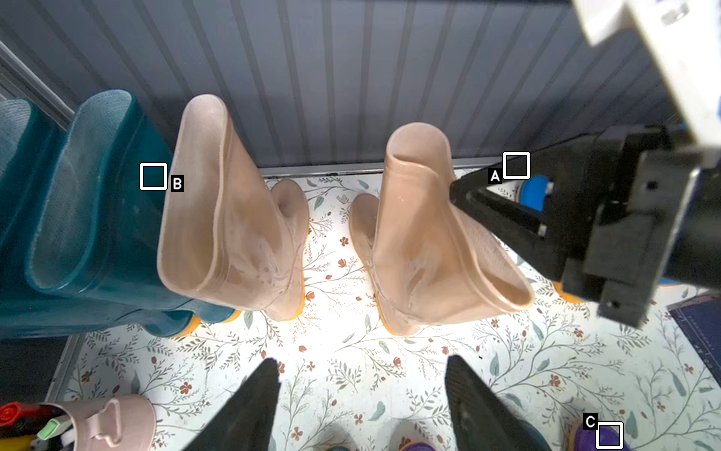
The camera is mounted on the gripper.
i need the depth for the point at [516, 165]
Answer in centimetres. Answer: approx. 13.8 cm
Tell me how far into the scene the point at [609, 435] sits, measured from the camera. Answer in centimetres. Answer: approx. 32.2 cm
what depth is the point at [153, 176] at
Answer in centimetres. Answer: approx. 23.0 cm
